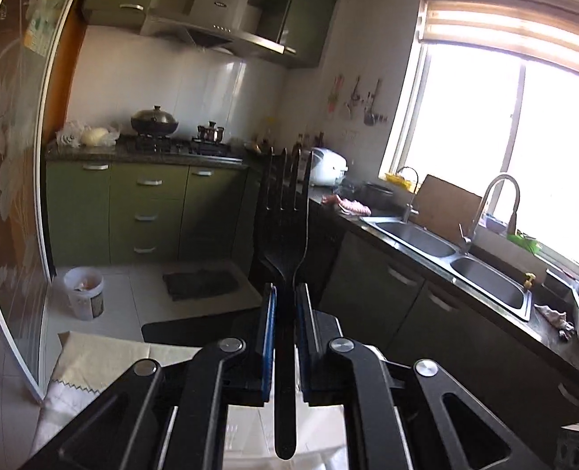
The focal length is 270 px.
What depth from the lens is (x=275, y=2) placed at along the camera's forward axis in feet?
4.869

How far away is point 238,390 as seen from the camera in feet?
0.210

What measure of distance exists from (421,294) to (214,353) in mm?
905

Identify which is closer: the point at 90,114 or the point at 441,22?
the point at 441,22

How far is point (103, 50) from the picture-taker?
1.204 m

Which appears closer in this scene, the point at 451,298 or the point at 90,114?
the point at 451,298

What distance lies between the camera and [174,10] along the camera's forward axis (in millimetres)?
1299

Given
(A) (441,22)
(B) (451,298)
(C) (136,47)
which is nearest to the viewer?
(B) (451,298)

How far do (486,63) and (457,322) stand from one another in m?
1.420

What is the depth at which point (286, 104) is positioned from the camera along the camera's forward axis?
2109mm

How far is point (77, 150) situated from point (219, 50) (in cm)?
125.3

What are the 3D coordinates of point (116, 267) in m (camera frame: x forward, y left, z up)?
(1.469, 1.091, -0.214)

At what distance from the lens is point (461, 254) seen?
105.7cm

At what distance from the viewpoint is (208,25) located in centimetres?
120.0

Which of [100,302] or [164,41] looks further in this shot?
[164,41]

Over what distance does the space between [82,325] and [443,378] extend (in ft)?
5.050

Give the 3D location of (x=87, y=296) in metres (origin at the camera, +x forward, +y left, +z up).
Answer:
(1.041, 0.978, -0.311)

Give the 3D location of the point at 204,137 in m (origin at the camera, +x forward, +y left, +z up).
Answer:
(1.692, 0.567, 0.653)

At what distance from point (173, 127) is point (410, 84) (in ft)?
4.936

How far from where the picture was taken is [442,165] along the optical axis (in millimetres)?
1361

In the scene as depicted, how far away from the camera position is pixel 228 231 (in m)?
1.842

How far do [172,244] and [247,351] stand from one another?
172.8 centimetres

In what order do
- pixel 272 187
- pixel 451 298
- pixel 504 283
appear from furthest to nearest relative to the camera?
pixel 504 283 > pixel 451 298 > pixel 272 187
